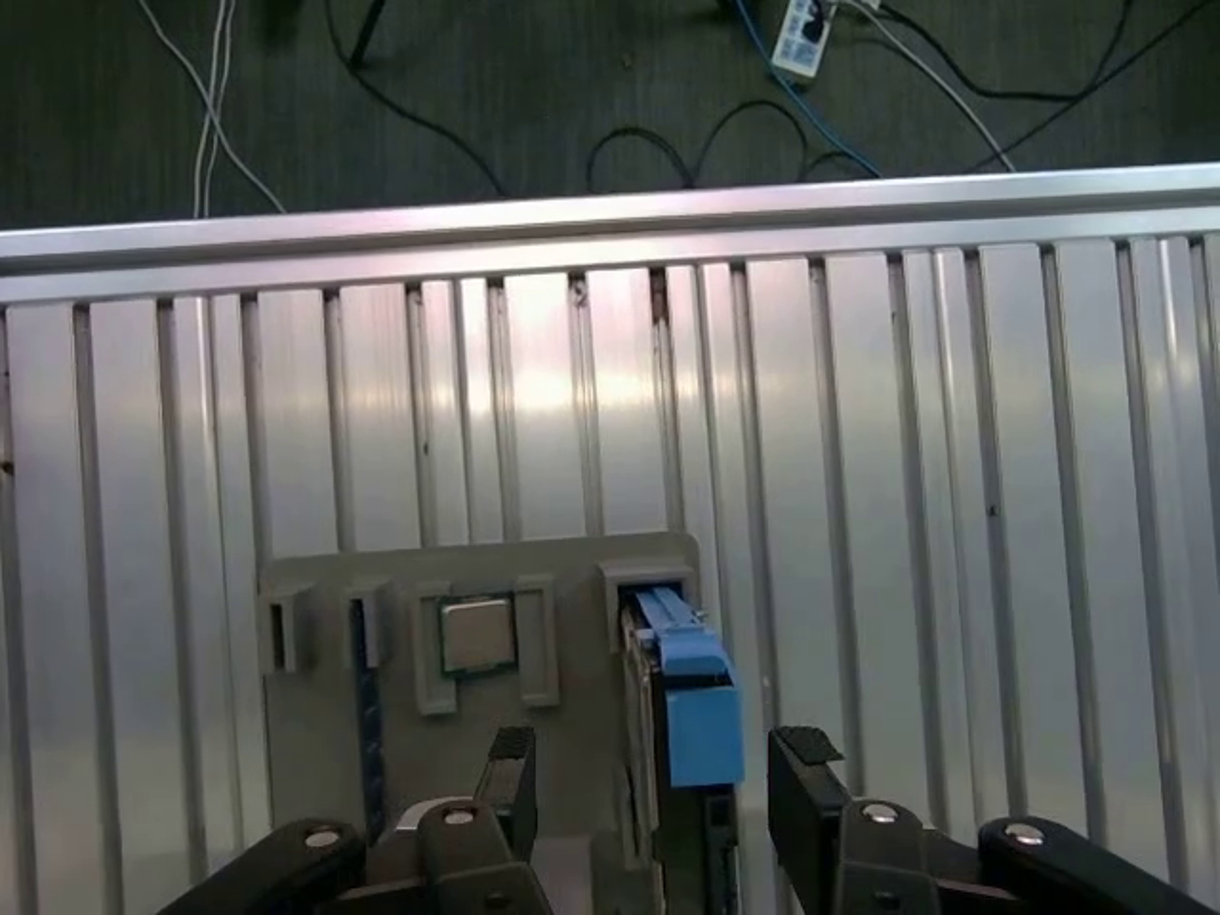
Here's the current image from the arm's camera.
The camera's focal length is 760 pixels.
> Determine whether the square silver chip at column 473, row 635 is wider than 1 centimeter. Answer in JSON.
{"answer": true}
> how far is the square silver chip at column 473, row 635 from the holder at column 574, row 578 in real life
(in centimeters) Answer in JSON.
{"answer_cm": 5.3}
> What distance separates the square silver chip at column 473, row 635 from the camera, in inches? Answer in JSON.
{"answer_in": 13.7}
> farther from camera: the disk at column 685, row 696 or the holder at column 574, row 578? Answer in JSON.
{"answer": "holder"}
